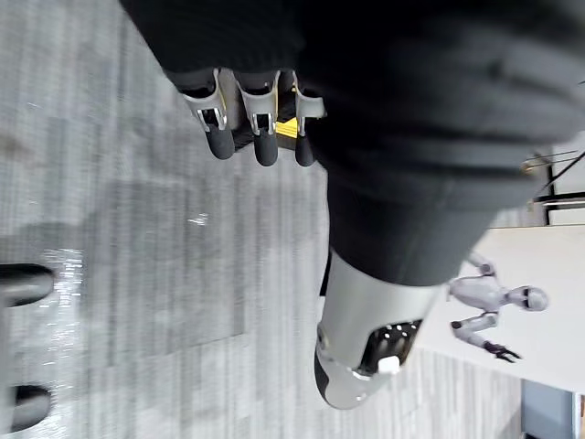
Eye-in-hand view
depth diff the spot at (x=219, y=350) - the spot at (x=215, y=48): 0.536 meters
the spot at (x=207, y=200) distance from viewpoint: 0.604 meters
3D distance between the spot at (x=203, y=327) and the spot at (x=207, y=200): 0.270 meters
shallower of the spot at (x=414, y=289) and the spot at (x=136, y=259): the spot at (x=414, y=289)
